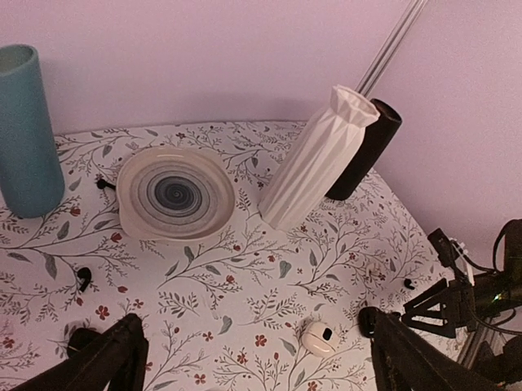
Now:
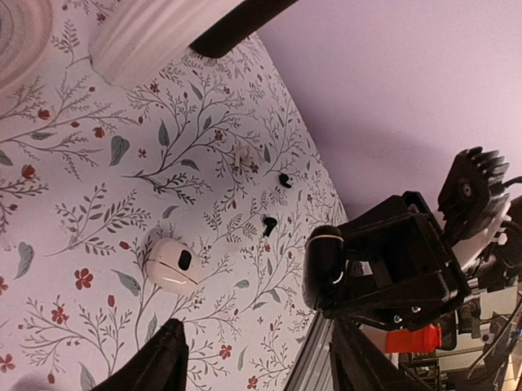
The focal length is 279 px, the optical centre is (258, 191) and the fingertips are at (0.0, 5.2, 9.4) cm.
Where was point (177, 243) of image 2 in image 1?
[323, 324]
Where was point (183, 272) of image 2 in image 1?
[326, 341]
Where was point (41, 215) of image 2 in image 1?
[237, 303]
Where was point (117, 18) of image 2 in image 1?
[274, 189]
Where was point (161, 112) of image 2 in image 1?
[310, 244]
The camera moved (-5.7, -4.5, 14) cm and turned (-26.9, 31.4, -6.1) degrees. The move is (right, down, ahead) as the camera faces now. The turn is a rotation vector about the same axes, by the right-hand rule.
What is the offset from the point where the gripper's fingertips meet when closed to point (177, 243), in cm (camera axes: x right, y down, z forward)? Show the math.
Match in image 1: (323, 324)
Lens distortion: too large to triangulate
Depth ≈ 23.9 cm
Right of the camera ≈ -7.2 cm
Down from the camera ≈ 4.7 cm
From the fingertips = (right, down, depth) - fingertips = (-7.2, 4.7, 23.9) - (0.0, 5.2, 9.4) = (-7.2, -0.5, 14.5) cm
Between the fingers? no
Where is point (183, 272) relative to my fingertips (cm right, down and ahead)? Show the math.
Match in image 1: (326, 341)
Lens distortion: too large to triangulate
Depth ≈ 23.0 cm
Right of the camera ≈ -6.6 cm
Down from the camera ≈ 7.1 cm
From the fingertips = (right, down, depth) - fingertips = (-6.6, 7.1, 23.0) - (0.0, 5.2, 9.4) = (-6.6, 1.9, 13.6) cm
Between the fingers? no
